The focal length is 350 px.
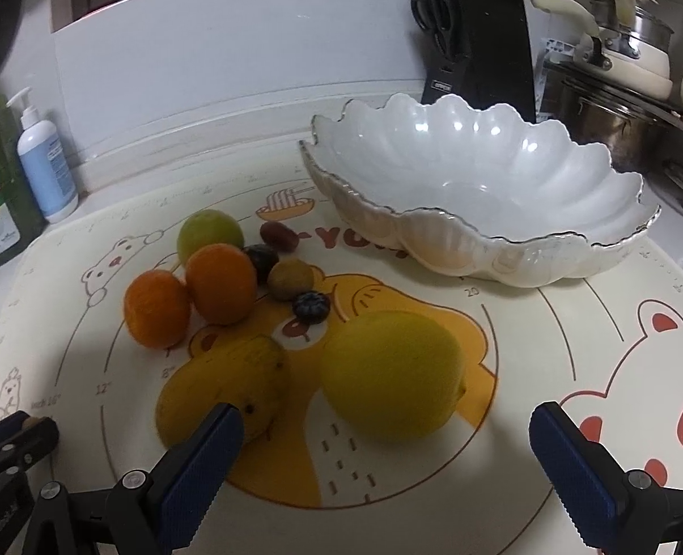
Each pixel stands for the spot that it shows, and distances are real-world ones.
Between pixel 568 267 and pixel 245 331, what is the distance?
7.45 inches

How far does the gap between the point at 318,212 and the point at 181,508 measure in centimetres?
25.5

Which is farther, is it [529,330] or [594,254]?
[529,330]

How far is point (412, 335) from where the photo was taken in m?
0.13

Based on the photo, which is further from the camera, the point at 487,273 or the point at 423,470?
the point at 487,273

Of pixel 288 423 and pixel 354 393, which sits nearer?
pixel 354 393

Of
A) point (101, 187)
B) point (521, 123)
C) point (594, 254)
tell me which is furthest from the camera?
point (101, 187)

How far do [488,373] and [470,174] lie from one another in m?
0.23

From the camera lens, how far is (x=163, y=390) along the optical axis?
139 millimetres

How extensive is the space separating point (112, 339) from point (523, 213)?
13.66 inches

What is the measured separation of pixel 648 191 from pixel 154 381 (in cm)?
61.6

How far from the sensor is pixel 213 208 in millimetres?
316

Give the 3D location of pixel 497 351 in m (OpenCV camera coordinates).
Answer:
(0.088, 0.042, 0.180)

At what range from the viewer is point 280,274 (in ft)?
0.68

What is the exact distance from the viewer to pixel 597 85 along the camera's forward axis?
349 mm

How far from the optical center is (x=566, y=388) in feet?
0.52

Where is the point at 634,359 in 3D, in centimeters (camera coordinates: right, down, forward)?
(18.8, 5.1, 16.3)

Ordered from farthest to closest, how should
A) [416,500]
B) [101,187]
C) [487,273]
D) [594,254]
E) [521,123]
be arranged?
1. [101,187]
2. [521,123]
3. [487,273]
4. [594,254]
5. [416,500]

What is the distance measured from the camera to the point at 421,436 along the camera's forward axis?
13.3 cm

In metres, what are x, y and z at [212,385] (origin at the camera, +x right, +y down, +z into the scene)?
(-0.055, 0.044, 0.136)

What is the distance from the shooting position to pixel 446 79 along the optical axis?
1.284ft

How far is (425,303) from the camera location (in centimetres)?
21.1

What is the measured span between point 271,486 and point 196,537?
0.04m
